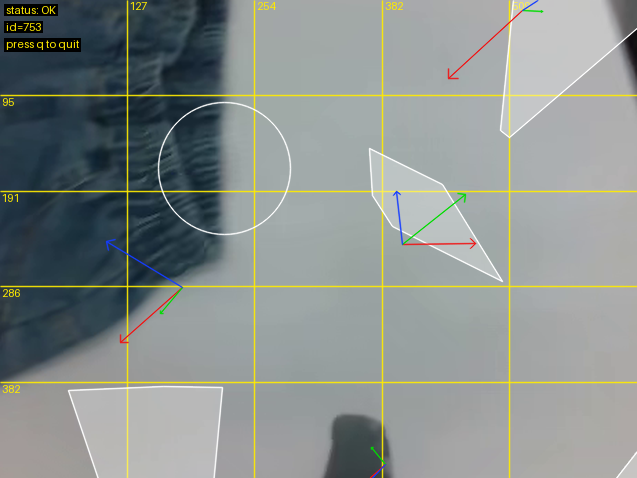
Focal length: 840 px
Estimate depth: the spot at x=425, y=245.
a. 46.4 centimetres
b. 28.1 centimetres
a. 46.4 centimetres
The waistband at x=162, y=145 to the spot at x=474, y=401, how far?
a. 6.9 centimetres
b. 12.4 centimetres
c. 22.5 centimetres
c. 22.5 centimetres
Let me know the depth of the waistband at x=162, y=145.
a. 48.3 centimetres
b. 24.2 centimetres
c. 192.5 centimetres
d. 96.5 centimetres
a. 48.3 centimetres
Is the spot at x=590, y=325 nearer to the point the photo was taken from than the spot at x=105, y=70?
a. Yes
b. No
a. Yes
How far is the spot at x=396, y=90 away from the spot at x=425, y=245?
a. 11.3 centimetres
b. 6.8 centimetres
a. 11.3 centimetres
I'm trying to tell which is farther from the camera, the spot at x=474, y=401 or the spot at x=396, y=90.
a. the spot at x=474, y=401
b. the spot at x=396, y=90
b. the spot at x=396, y=90
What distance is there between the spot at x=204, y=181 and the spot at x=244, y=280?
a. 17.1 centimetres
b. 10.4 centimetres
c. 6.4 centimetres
c. 6.4 centimetres
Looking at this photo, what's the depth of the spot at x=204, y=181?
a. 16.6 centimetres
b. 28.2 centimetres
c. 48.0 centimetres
c. 48.0 centimetres
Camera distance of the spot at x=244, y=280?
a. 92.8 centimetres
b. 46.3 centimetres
b. 46.3 centimetres
